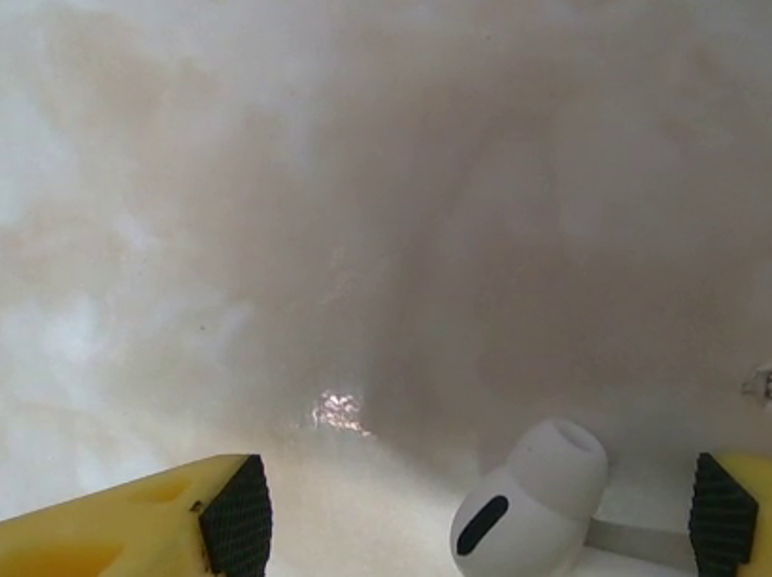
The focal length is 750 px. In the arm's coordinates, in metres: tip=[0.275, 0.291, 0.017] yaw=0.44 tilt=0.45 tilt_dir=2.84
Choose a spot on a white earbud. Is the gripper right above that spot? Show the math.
White earbud: pixel (521, 523)
Going straight down, the gripper lands at: (492, 478)
Offset right in the image ≈ 0.005 m
Offset up in the image ≈ -0.003 m
Image right, in the arm's axes = (cos(yaw), sin(yaw)) = (cos(0.44), sin(0.44)) = (0.905, 0.426)
Image up, in the arm's axes = (-sin(yaw), cos(yaw)) = (-0.426, 0.905)
Move = offset right * image right + offset up * image up = 0.005 * (0.905, 0.426) + (-0.003) * (-0.426, 0.905) = (0.006, -0.001) m
Target = tip + move = (0.275, 0.291) + (0.006, -0.001) = (0.281, 0.290) m
Distance to move = sqrt(0.006^2 + (-0.001)^2) = 0.006 m
Lined up (within 0.02 m)? 0.006 < 0.02, so yes
